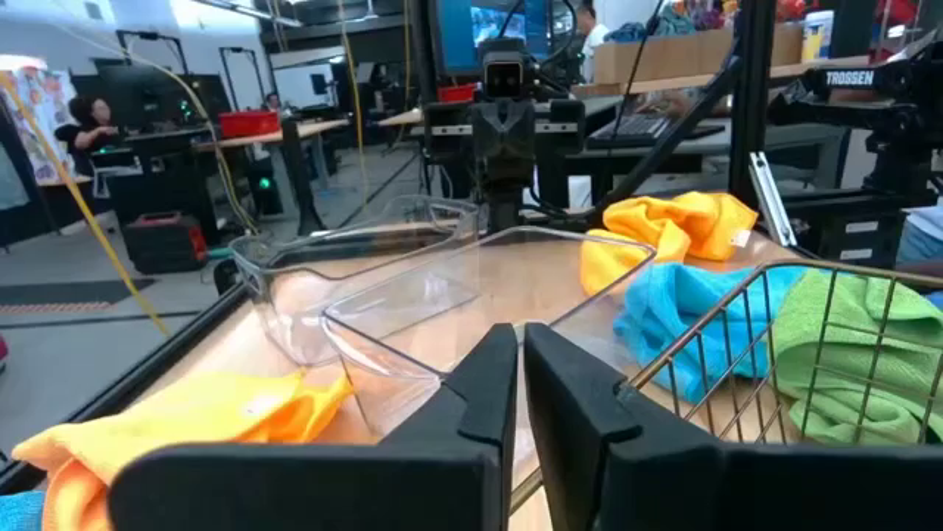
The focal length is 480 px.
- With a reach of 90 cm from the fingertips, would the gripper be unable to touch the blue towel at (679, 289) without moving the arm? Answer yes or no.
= No.
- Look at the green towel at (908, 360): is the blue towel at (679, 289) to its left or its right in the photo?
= left
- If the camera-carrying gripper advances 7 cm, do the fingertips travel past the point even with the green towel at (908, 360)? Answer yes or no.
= No.
